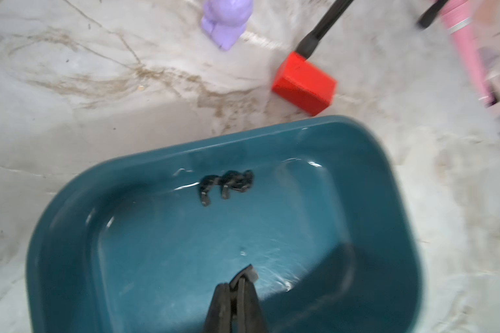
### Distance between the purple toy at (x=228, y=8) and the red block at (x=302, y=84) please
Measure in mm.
Just about 88 millimetres.

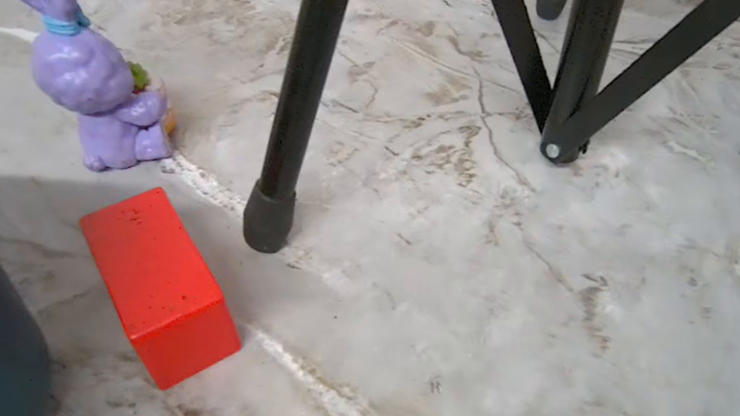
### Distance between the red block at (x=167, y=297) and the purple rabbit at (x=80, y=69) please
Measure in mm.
Just about 103 millimetres.

